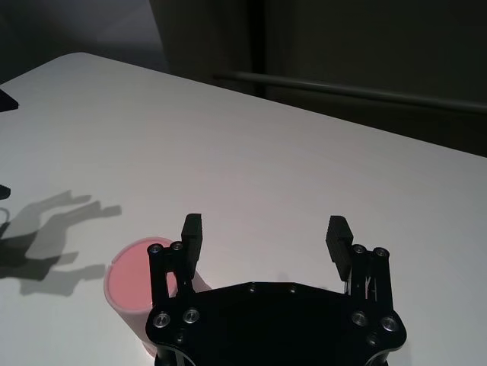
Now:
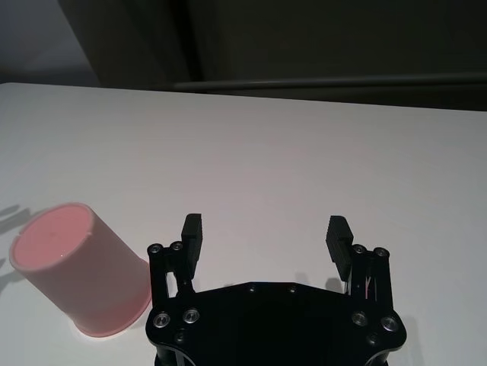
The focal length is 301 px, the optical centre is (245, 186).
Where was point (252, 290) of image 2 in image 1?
on the gripper
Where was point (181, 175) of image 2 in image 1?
[251, 197]
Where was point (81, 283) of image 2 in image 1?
hidden
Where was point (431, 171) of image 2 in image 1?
out of view
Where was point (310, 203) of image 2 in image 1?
hidden
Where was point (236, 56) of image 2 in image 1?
[304, 51]
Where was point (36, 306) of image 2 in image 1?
[106, 312]
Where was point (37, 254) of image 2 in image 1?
[132, 293]
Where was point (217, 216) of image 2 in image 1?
[287, 254]
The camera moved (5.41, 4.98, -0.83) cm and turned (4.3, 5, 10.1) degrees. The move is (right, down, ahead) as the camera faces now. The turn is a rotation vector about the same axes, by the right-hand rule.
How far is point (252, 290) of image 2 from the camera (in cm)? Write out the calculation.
Match in image 1: it moves with the camera, so can't triangulate
Depth ≈ 11.6 cm
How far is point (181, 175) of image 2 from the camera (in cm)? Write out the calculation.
Match in image 1: (251, 197)
Lens distortion: small
Without the rotation = (251, 197) rotated by (-4.3, -5, -10.1) degrees = (229, 221)
Shift in x = 229 − 181 = 48 px
Pixels from centre = 229 − 245 = -16 px
Depth = (focal length × move right − pixels from centre × move ahead) / shift = (301 × 5.41 − (-16) × (-0.83)) / 48 = (1628.41 − 13.28) / 48 = 1615.13 / 48 = 33.6 cm
